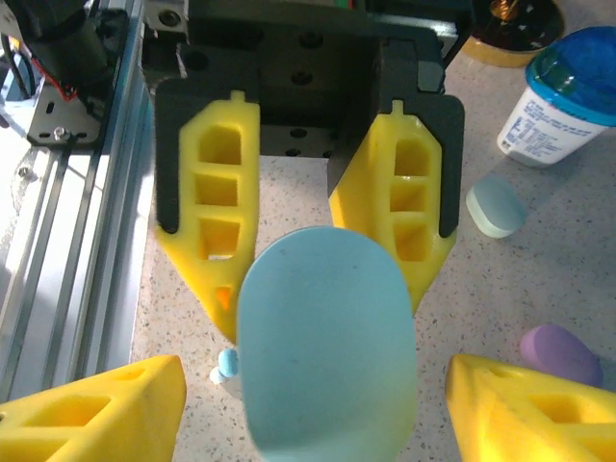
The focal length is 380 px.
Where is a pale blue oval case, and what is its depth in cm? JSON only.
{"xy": [496, 207], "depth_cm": 34.8}
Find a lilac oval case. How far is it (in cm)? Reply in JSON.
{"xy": [560, 354], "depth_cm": 29.4}
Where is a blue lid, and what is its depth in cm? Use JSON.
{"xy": [568, 96], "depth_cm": 30.8}
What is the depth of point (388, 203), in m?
0.104
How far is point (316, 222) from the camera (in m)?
0.358
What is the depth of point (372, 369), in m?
0.083
